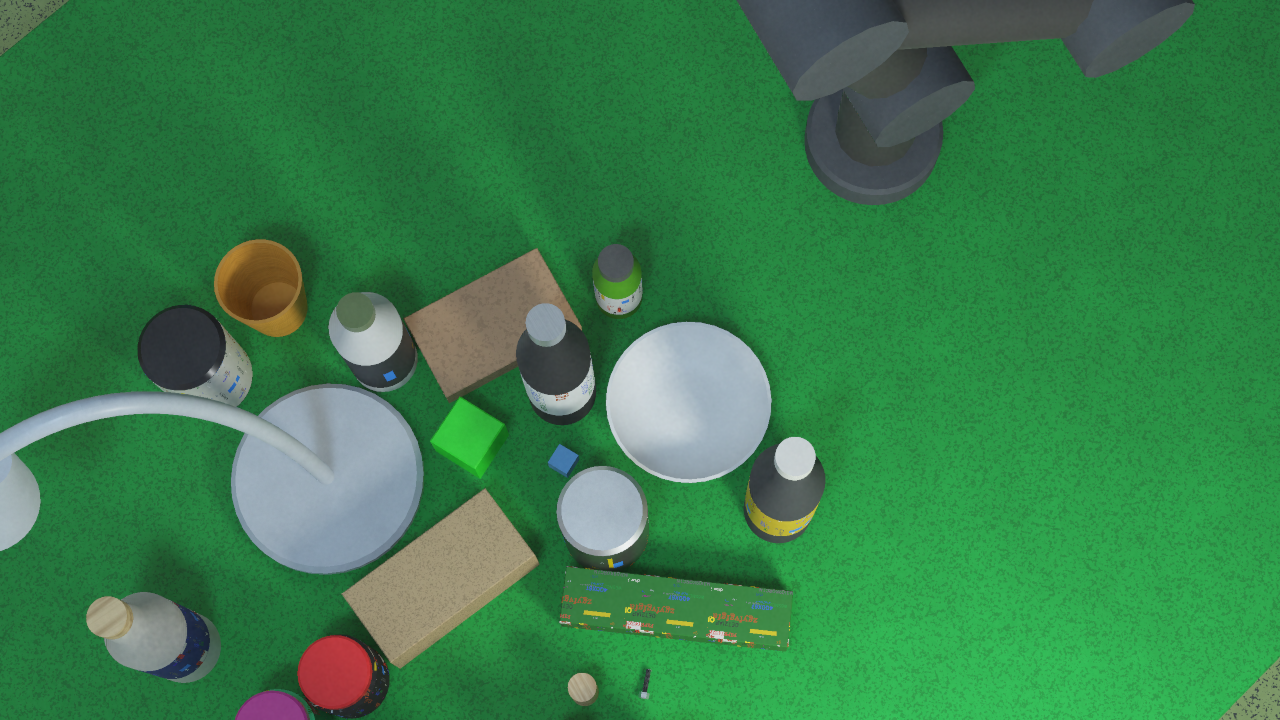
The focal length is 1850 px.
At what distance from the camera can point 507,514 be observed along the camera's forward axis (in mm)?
1609

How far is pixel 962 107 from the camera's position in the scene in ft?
5.566

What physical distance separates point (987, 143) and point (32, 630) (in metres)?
0.948

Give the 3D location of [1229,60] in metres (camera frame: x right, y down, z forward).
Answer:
(0.543, -0.276, 1.704)

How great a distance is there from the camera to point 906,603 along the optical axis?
1.585 m

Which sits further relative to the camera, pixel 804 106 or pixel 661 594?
pixel 804 106

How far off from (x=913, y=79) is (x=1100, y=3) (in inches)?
6.62

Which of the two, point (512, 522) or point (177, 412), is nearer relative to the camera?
point (177, 412)

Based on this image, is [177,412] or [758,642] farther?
[758,642]

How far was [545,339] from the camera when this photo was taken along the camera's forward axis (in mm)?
1409

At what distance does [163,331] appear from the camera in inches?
60.67

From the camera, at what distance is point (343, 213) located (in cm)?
168.1

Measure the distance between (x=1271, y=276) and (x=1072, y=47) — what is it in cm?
39.3

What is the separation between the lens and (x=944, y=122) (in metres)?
1.693

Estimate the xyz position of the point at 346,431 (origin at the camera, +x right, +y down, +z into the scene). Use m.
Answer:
(-0.256, 0.062, 1.612)

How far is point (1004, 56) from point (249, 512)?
0.797m

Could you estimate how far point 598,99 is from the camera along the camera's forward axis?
67.10 inches
